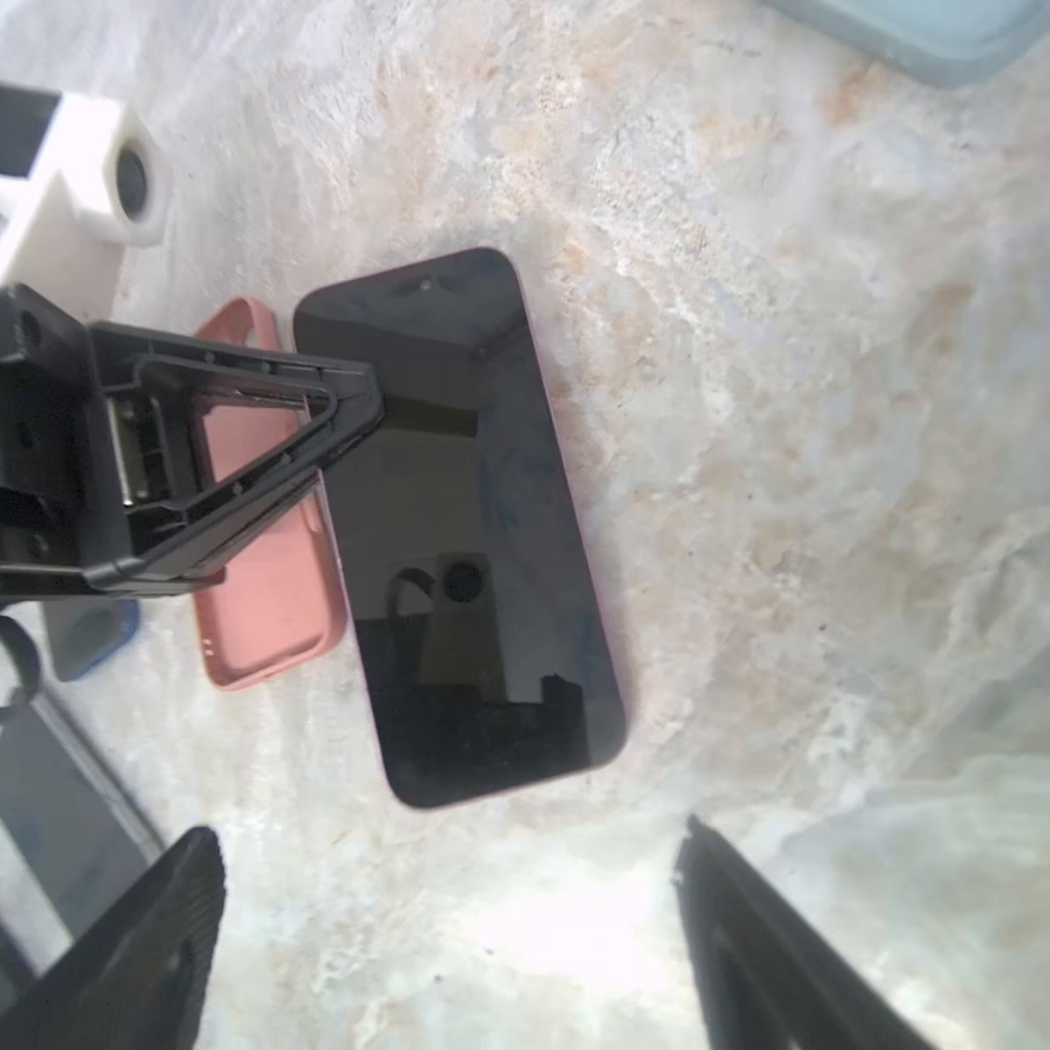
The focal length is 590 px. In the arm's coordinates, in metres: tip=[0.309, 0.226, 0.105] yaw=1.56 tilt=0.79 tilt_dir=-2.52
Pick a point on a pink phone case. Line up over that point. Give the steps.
Pink phone case: at (269, 618)
Where the gripper would land: (599, 754)
Offset right in the image: about -0.137 m
Offset up in the image: about 0.037 m
Image right, in the arm's axes = (cos(yaw), sin(yaw)) = (cos(1.56), sin(1.56)) = (0.011, 1.000)
Image up, in the arm's axes = (-sin(yaw), cos(yaw)) = (-1.000, 0.011)
Move = offset right * image right + offset up * image up = -0.137 * (0.011, 1.000) + 0.037 * (-1.000, 0.011) = (-0.039, -0.137) m
New position = tip + move = (0.309, 0.226) + (-0.039, -0.137) = (0.270, 0.089) m
Distance to move = sqrt((-0.039)^2 + (-0.137)^2) = 0.142 m
Lined up already (within 0.02 m)? 0.142 >= 0.02, so no
